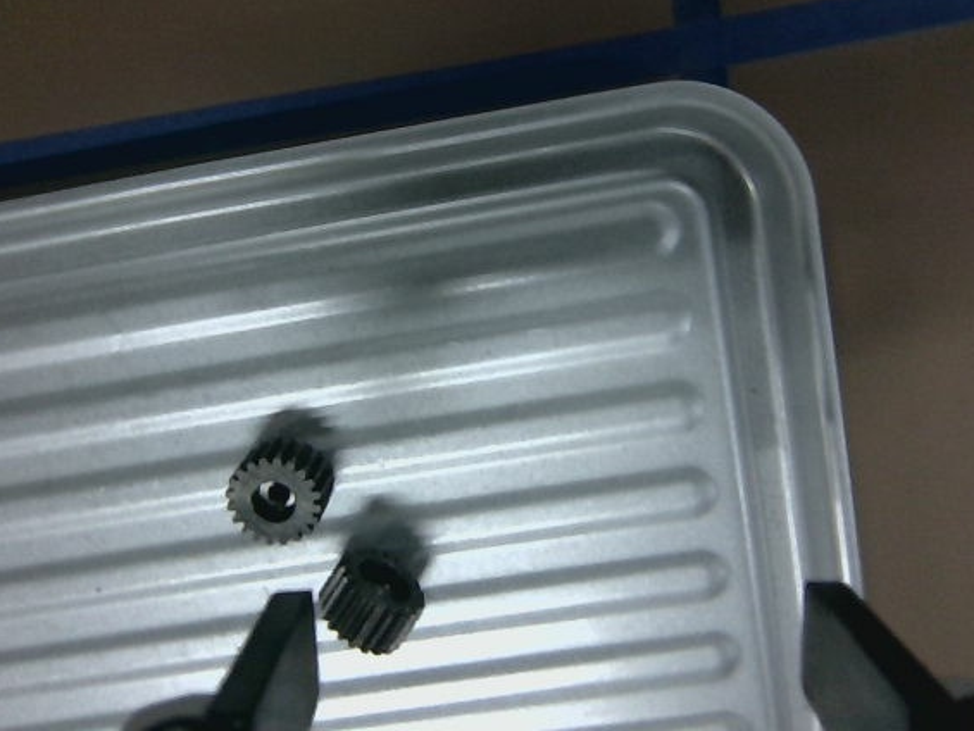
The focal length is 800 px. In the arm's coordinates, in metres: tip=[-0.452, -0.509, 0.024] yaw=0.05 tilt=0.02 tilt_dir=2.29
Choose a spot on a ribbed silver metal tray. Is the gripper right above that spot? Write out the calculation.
Ribbed silver metal tray: at (550, 312)
Going straight down, the gripper lands at: (548, 562)
Error right in the image ~ 0.001 m
Error up in the image ~ 0.057 m
Image right, in the arm's axes = (cos(yaw), sin(yaw)) = (cos(0.05), sin(0.05)) = (0.999, 0.050)
Image up, in the arm's axes = (-sin(yaw), cos(yaw)) = (-0.050, 0.999)
Move = error right * image right + error up * image up = 0.001 * (0.999, 0.050) + 0.057 * (-0.050, 0.999) = (-0.002, 0.057) m
New position = tip + move = (-0.452, -0.509) + (-0.002, 0.057) = (-0.454, -0.452) m
Length of the move = sqrt((-0.002)**2 + 0.057**2) = 0.057 m
Lined up (within 0.02 m)? 0.057 >= 0.02, so no
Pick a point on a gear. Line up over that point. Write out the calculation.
Gear: at (278, 490)
Going straight down, the gripper lands at: (548, 562)
Error right in the image ~ -0.060 m
Error up in the image ~ 0.018 m
Image right, in the arm's axes = (cos(yaw), sin(yaw)) = (cos(0.05), sin(0.05)) = (0.999, 0.050)
Image up, in the arm's axes = (-sin(yaw), cos(yaw)) = (-0.050, 0.999)
Move = error right * image right + error up * image up = -0.060 * (0.999, 0.050) + 0.018 * (-0.050, 0.999) = (-0.061, 0.015) m
New position = tip + move = (-0.452, -0.509) + (-0.061, 0.015) = (-0.513, -0.494) m
Length of the move = sqrt((-0.061)**2 + 0.015**2) = 0.063 m
Lined up already (within 0.02 m)? 0.063 >= 0.02, so no
